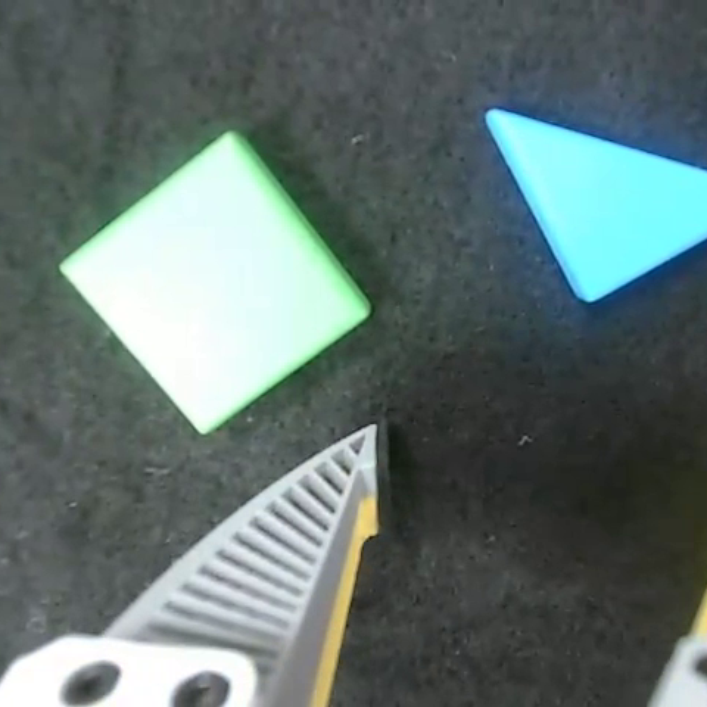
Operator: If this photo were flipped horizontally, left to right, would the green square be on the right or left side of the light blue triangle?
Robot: right
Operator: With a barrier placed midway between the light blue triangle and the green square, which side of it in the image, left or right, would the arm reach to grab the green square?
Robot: left
